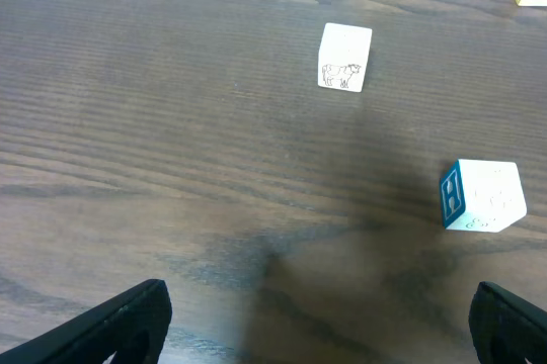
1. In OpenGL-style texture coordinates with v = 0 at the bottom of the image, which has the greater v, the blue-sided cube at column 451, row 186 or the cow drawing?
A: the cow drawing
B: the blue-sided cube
A
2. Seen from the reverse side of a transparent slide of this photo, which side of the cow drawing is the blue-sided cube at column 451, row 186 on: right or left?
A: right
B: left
B
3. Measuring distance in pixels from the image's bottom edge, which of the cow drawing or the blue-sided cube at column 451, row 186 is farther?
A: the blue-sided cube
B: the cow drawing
B
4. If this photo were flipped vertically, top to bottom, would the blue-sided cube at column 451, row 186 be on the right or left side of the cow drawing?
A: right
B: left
A
